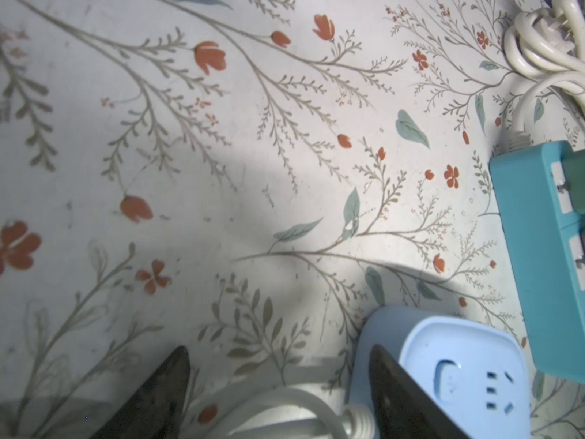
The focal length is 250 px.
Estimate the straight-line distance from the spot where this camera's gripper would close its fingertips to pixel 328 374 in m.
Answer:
0.043

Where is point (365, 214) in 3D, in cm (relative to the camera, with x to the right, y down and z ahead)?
(4.1, -0.3, 14.4)

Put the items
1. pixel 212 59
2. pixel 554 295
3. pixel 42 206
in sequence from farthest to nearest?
pixel 554 295, pixel 212 59, pixel 42 206

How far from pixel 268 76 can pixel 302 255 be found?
0.088 m

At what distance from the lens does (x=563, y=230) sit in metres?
0.177

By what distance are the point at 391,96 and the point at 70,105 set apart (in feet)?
0.560

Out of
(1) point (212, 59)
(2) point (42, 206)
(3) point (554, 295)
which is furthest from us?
(3) point (554, 295)

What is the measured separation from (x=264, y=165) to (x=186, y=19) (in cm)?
7.2

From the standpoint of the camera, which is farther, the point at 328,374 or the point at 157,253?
the point at 328,374

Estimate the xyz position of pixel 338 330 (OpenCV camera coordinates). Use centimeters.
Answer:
(2.3, 5.3, 12.8)

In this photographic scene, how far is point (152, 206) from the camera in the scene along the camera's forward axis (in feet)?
0.319

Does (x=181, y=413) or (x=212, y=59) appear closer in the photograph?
(x=181, y=413)

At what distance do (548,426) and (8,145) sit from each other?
1.173 feet

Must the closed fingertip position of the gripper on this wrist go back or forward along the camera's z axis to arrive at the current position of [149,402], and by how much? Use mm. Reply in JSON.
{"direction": "back", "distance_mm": 28}

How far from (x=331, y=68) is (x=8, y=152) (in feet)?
0.493

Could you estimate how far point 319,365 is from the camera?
0.121 metres

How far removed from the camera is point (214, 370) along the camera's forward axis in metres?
0.100

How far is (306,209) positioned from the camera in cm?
12.8

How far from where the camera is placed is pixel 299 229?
125 millimetres

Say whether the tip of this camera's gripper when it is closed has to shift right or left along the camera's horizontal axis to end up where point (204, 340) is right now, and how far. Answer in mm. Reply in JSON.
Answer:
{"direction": "left", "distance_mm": 30}

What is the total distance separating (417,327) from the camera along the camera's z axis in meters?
0.112

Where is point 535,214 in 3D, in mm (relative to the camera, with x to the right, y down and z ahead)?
(171, -4, 185)

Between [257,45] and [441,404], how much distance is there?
18.0cm

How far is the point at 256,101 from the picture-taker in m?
0.122

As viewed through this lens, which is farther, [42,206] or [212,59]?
[212,59]

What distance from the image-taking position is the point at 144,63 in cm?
10.2

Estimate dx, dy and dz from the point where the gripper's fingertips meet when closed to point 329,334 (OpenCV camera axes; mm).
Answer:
(25, 3, 32)
